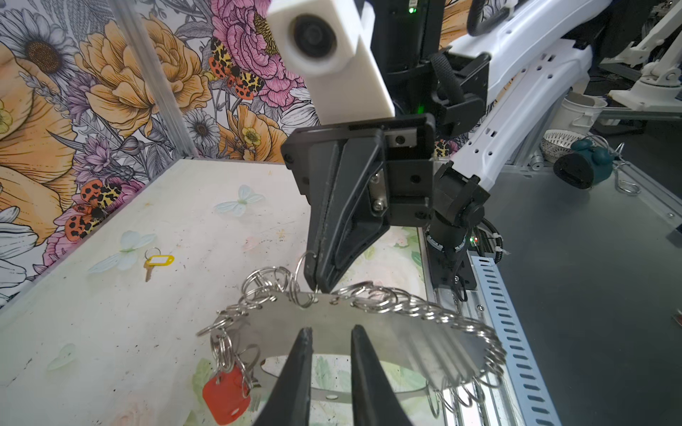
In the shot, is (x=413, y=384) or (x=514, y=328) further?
(x=514, y=328)

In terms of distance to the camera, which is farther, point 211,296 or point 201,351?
point 211,296

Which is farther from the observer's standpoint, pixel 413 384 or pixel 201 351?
pixel 201 351

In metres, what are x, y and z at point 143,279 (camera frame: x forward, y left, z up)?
(0.443, 0.350, -0.130)

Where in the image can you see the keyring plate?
(368,324)

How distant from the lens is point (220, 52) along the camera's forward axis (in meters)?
0.627

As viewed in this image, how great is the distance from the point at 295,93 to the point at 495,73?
1.712ft

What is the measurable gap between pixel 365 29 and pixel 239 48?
63.2 centimetres

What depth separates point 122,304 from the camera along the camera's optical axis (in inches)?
16.10

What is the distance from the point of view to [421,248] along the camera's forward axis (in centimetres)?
46.5

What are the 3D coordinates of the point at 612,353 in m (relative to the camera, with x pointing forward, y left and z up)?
(0.327, -0.384, -0.190)

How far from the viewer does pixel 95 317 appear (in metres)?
0.394

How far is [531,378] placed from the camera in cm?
31.1

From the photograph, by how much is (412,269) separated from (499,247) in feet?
0.569

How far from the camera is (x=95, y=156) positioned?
564mm

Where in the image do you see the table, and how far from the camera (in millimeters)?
[159,260], 472 millimeters

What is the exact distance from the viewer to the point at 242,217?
55.5 cm

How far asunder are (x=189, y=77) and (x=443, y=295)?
2.664ft

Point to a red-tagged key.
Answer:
[225,394]

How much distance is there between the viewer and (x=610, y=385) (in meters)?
0.303
